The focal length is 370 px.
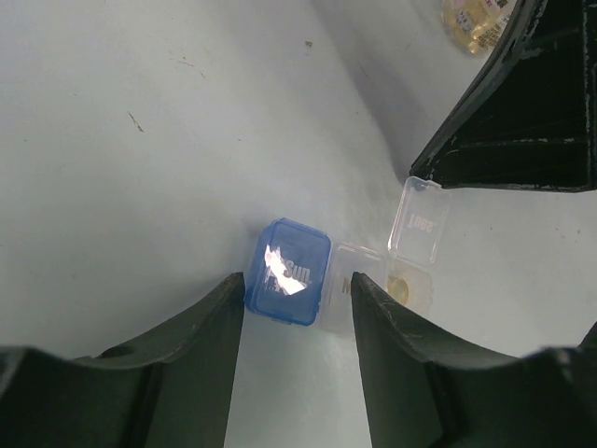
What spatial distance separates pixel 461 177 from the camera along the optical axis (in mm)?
178

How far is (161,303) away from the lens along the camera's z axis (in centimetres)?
13.9

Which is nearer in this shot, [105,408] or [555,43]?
[105,408]

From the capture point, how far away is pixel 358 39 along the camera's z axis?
210mm

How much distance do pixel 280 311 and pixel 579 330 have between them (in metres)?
0.225

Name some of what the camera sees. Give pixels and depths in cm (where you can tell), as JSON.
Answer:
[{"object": "orange-tan pill", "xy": [403, 287], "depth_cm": 18.7}, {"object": "blue end lid", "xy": [287, 271], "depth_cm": 13.8}, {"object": "small clear pill-box strip", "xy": [340, 301]}]

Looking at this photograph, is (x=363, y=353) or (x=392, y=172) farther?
(x=392, y=172)

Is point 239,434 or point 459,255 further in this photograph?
point 459,255

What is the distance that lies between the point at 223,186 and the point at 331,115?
7.2 cm

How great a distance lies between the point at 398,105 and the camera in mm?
213

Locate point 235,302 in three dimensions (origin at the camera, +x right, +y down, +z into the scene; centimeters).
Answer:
(-2.3, 2.6, 12.6)

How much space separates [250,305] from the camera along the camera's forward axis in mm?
133

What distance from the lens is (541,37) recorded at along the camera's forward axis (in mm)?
125

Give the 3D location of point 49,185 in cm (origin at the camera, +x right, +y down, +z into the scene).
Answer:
(-9.2, -1.5, 13.2)

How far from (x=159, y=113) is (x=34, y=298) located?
0.085 m

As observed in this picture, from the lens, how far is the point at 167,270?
0.467 feet

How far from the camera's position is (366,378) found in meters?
0.114

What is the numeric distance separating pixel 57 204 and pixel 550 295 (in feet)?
0.912
